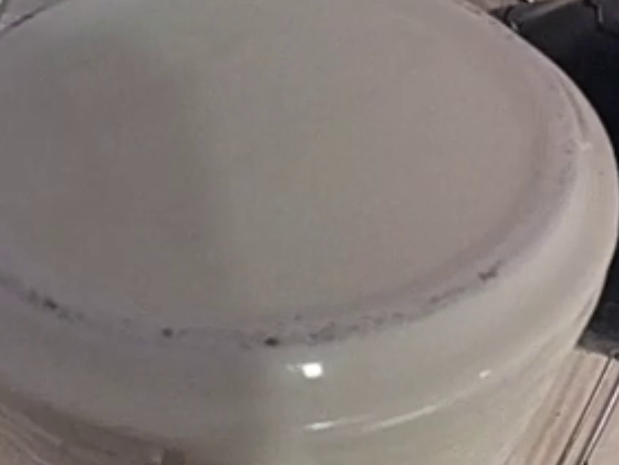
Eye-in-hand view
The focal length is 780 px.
Prompt: Checking: how far is the spot at pixel 78,364 from my camera right now?
Response: roughly 8.7 cm

Prompt: What is the depth value of the spot at pixel 25,315?
Response: roughly 8.9 cm

Prompt: Please tell me whether the spot at pixel 580,388 or the spot at pixel 551,251 is farther from the camera.
Response: the spot at pixel 580,388

Prompt: how far between the spot at pixel 418,399 and the spot at pixel 551,251
Response: roughly 2.7 cm

Prompt: the depth at the spot at pixel 12,370?
Response: roughly 8.8 cm

